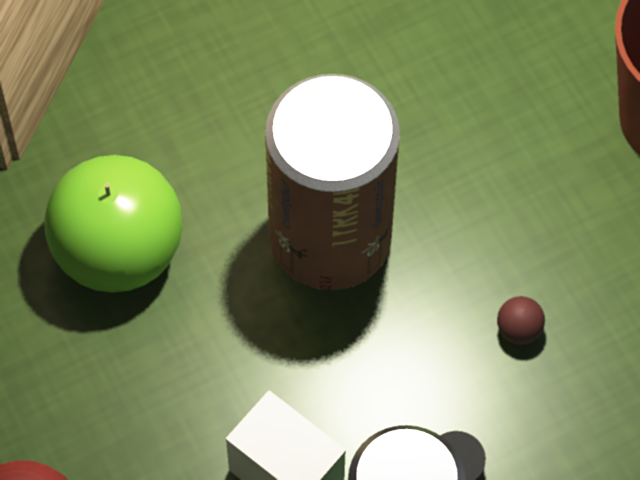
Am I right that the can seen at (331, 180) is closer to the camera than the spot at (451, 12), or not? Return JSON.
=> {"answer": true}
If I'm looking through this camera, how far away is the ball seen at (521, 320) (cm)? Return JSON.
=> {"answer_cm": 114.3}
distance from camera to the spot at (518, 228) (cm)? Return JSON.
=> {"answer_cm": 119.3}
